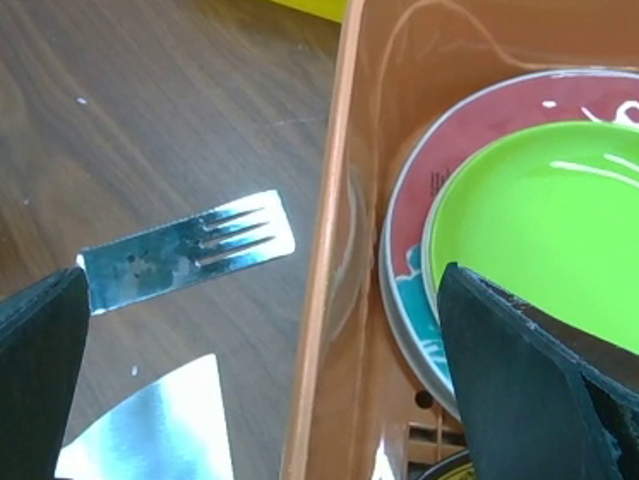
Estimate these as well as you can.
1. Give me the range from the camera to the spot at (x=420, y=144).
It's about 36.9cm away.
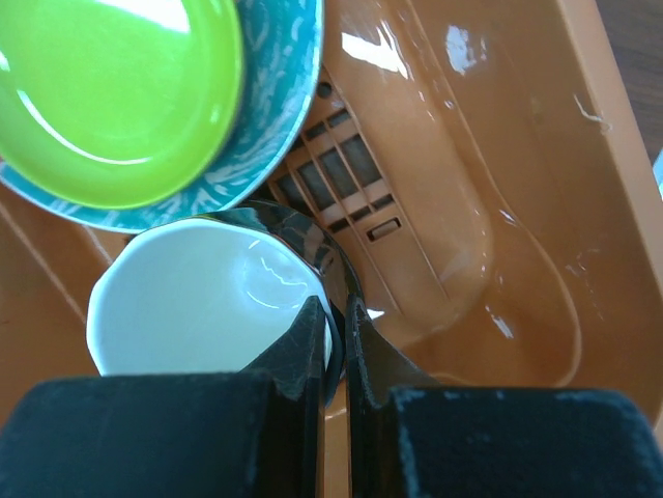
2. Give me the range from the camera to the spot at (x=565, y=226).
It's about 15.1cm away.
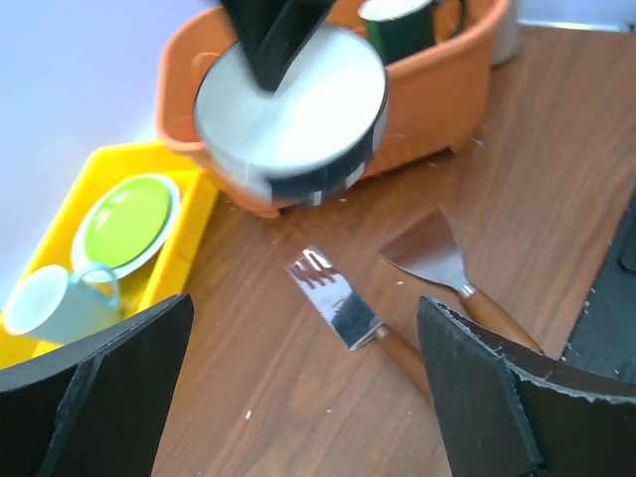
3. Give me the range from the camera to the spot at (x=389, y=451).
It's about 34.6cm away.
